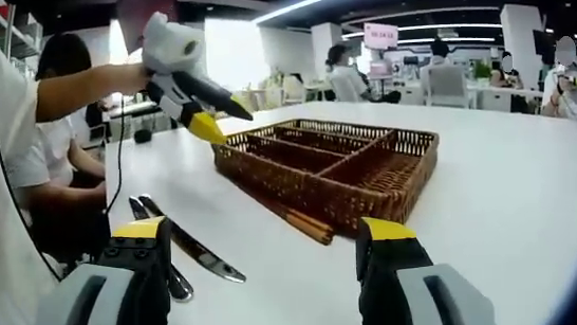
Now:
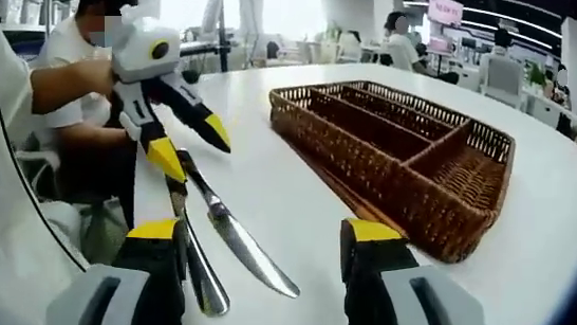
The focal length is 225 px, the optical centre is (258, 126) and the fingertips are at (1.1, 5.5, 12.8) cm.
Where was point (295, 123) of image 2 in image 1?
[235, 164]
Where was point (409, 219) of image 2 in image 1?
[332, 216]
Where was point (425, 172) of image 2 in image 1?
[342, 179]
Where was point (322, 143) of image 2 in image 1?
[256, 174]
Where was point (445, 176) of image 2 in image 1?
[370, 180]
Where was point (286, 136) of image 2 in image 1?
[230, 175]
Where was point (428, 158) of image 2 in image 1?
[343, 168]
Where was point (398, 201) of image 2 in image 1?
[320, 204]
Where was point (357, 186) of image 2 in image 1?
[287, 201]
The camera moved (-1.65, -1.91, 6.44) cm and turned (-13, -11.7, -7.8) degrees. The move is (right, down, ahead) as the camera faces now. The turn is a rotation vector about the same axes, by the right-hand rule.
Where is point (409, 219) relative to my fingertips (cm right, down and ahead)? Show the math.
Match in image 1: (332, 216)
Lens distortion: too large to triangulate
Depth by eye ≈ 14.0 cm
Right of the camera ≈ 12.2 cm
Down from the camera ≈ 7.6 cm
From the fingertips = (right, down, depth) − fingertips = (12.2, 7.6, 14.0) − (1.1, 5.5, 12.8) = (11.1, 2.1, 1.2) cm
Is that point where the fingertips would close? no
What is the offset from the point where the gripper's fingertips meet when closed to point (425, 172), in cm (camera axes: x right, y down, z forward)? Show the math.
Match in image 1: (342, 179)
Lens distortion: too large to triangulate
Depth by eye ≈ 18.4 cm
Right of the camera ≈ 17.4 cm
Down from the camera ≈ 4.8 cm
From the fingertips = (right, down, depth) − fingertips = (17.4, 4.8, 18.4) − (1.1, 5.5, 12.8) = (16.3, -0.7, 5.6) cm
Is that point where the fingertips would close? no
